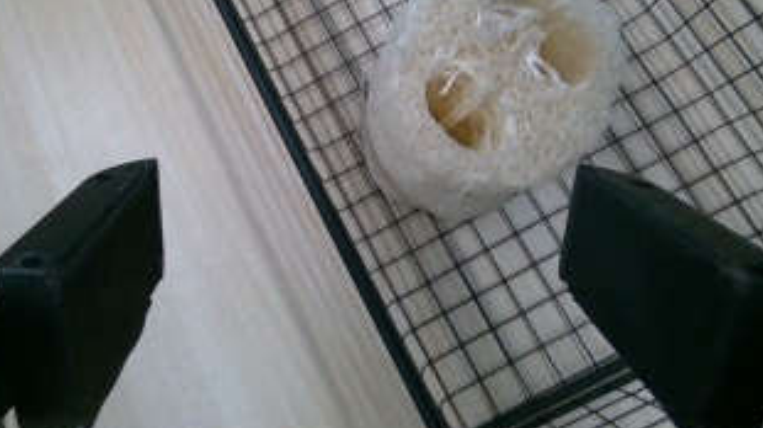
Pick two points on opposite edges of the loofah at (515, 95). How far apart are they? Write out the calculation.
Real span ≈ 5.9 cm
Edge pixels: (384, 49), (604, 127)
Span in the image = √((604 - 384)² + (127 - 49)²) = 233 px
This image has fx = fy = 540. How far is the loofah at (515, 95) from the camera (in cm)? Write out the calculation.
Depth = focal length × real span / span in the image = 540 × 5.9 / 233 = 13.7 cm
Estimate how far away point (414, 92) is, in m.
0.13
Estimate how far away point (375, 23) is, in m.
0.23
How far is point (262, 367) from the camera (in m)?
0.20
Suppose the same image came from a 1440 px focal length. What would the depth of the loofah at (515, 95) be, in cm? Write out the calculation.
Depth = focal length × real span / span in the image = 1440 × 5.9 / 233 = 36.5 cm
